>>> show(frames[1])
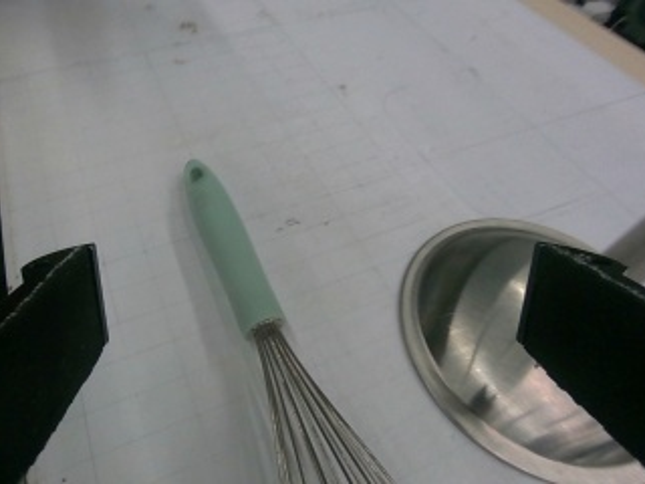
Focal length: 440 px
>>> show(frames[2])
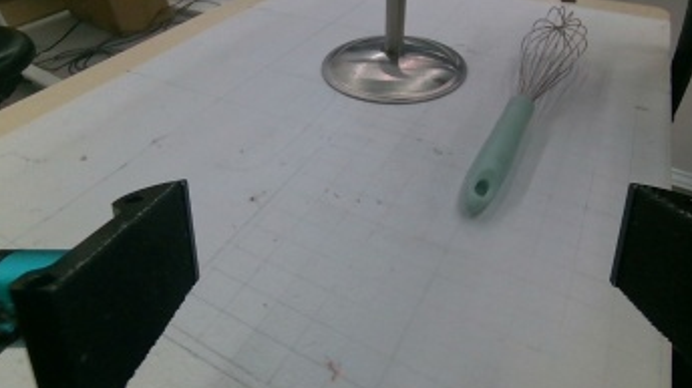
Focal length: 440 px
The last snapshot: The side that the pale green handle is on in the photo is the right.
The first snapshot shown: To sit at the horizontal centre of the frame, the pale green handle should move right.
